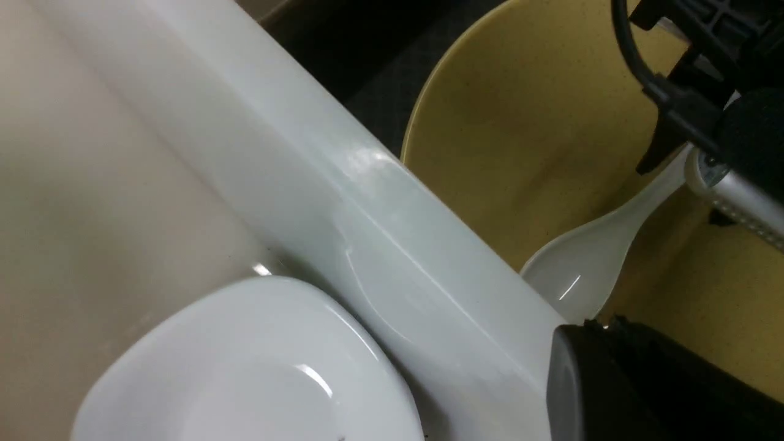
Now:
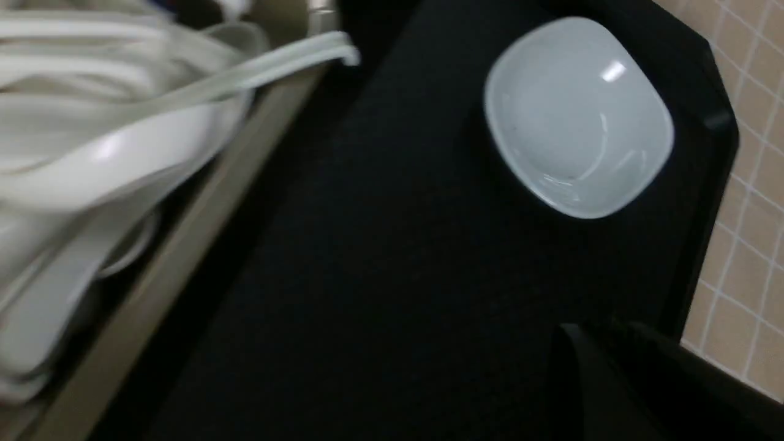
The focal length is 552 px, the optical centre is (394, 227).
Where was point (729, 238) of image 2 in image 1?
out of view
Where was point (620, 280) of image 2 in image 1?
out of view
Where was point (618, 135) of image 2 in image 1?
out of view
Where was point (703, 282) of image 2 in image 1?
out of view
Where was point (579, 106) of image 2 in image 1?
out of view
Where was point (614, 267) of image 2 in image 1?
out of view
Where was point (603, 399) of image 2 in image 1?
on the gripper
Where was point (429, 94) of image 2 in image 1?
out of view
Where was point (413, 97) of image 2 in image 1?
out of view
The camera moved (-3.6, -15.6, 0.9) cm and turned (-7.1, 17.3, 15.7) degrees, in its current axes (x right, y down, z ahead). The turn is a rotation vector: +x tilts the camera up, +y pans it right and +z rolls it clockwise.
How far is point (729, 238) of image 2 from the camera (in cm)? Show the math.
In image 1: out of view, so can't triangulate
Depth ≈ 42.0 cm
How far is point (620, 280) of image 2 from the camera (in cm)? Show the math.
In image 1: out of view, so can't triangulate
Depth ≈ 37.3 cm
